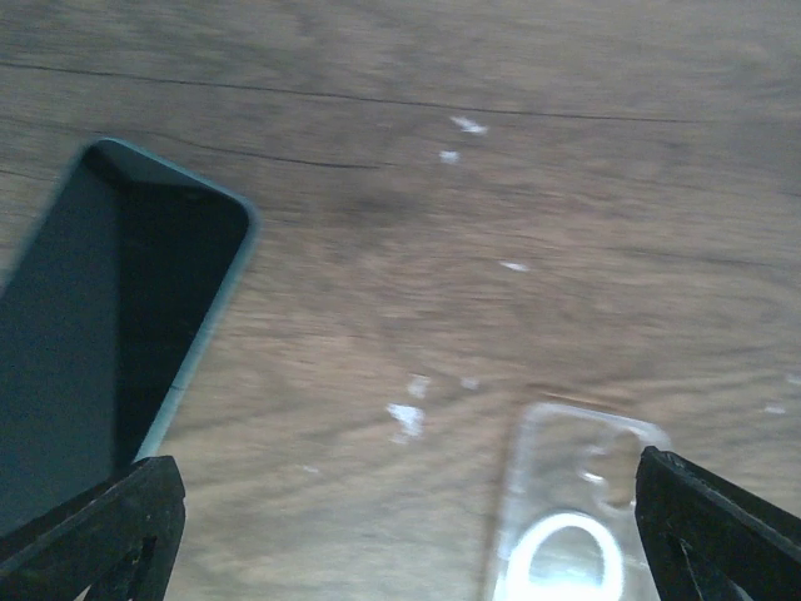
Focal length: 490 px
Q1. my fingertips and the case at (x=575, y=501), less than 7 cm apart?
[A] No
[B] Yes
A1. A

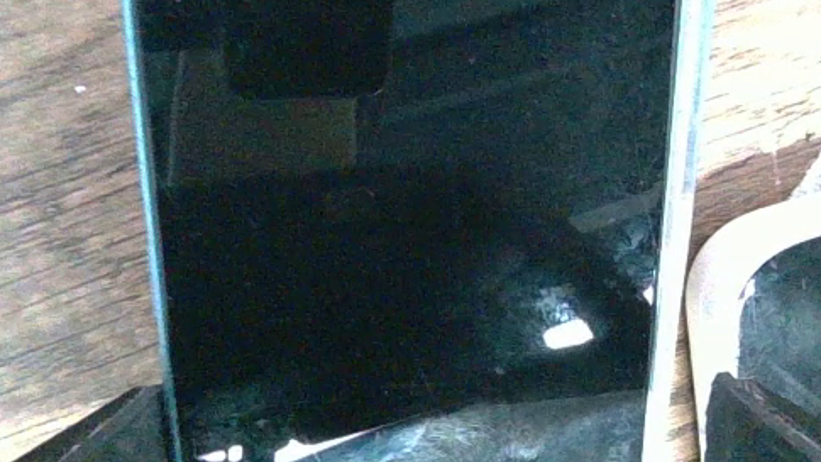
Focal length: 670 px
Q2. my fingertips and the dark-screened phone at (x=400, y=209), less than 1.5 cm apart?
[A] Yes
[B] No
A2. B

